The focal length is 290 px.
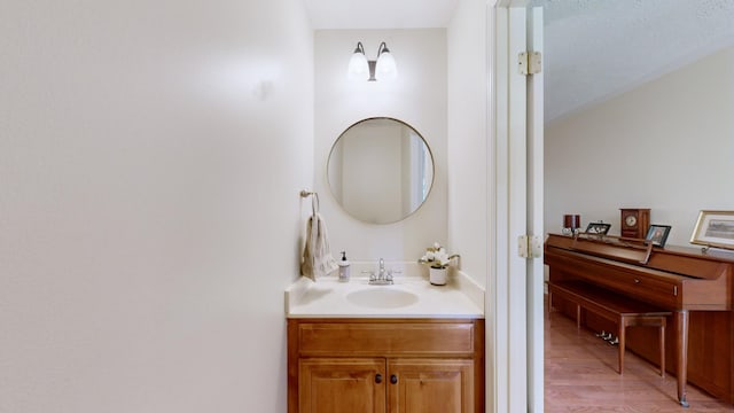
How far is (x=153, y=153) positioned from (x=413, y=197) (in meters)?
1.61

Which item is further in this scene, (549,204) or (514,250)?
(549,204)

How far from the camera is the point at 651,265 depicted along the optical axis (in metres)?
2.13

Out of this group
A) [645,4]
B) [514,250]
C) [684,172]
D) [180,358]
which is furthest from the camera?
[684,172]

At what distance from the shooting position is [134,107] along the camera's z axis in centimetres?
49

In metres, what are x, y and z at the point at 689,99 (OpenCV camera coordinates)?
(2.74, -0.91, 2.44)

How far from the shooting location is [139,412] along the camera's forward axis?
0.50m

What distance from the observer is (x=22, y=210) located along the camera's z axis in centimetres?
33

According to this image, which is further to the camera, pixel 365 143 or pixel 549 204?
pixel 549 204

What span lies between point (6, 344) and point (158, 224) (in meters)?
0.26

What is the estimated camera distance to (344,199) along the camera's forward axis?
1.99 m

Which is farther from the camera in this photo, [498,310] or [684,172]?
[684,172]

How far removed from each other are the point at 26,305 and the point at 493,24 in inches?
60.7

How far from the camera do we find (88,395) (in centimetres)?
41

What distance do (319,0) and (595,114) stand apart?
131 inches

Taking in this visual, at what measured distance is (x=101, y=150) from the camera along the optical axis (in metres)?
0.43

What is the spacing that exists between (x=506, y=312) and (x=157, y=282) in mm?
1204

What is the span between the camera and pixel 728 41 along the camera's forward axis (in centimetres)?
212

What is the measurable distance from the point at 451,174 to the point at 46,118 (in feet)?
5.88

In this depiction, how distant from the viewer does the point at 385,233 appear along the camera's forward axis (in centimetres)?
199

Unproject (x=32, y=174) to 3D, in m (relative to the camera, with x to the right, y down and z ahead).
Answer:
(-0.40, -0.04, 0.34)

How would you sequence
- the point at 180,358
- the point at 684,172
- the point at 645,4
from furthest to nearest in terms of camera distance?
the point at 684,172, the point at 645,4, the point at 180,358

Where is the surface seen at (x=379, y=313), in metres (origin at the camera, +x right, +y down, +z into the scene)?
(0.06, 0.51, 1.36)
